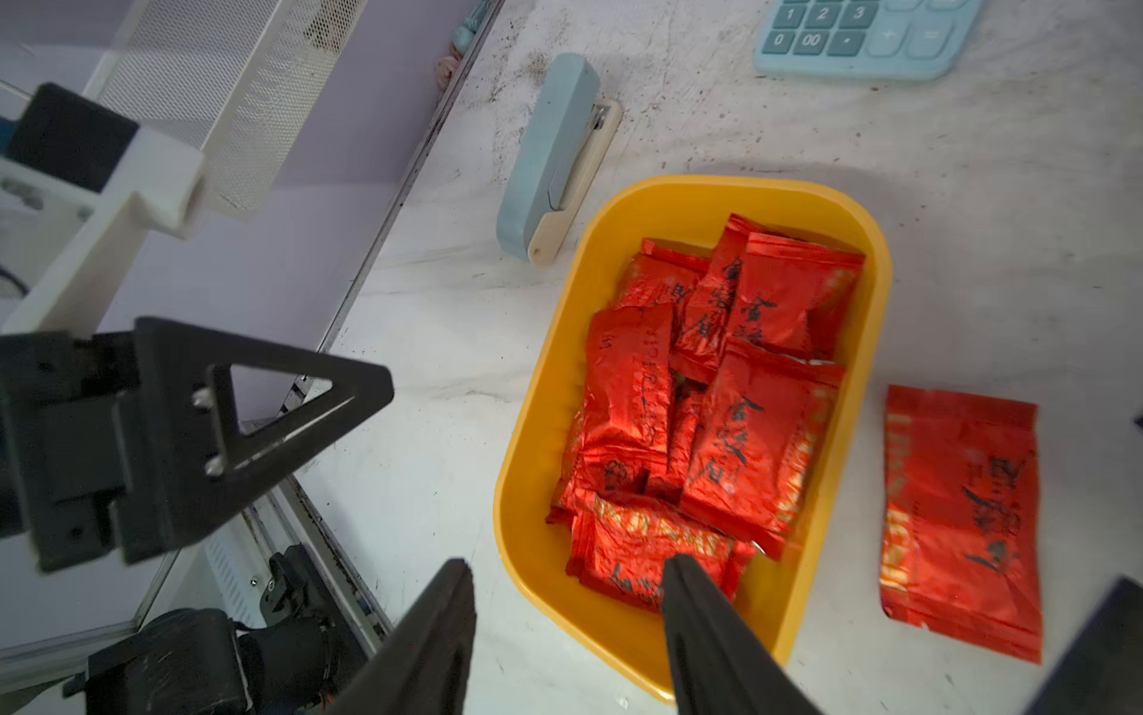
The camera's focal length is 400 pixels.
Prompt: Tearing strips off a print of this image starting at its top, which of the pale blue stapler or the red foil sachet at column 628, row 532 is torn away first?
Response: the pale blue stapler

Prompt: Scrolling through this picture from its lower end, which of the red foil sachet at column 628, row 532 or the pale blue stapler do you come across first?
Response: the red foil sachet

